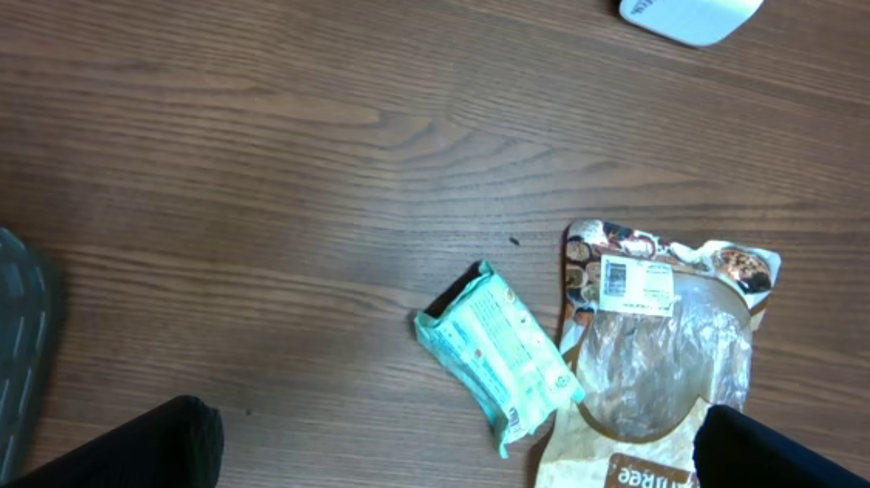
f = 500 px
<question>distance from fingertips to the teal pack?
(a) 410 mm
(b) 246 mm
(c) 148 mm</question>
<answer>b</answer>
